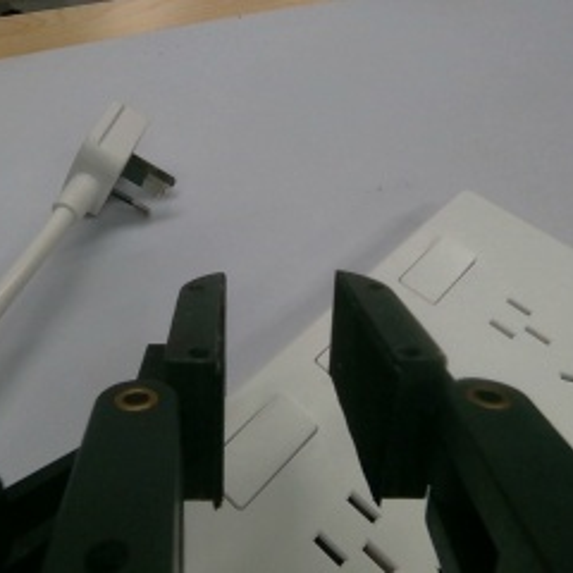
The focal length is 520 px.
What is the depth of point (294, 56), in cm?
30.9
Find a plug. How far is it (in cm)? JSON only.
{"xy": [108, 163], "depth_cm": 18.6}
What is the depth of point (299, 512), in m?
0.120
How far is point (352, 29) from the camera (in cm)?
33.9
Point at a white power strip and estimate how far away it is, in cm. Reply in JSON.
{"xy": [540, 325], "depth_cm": 16.1}
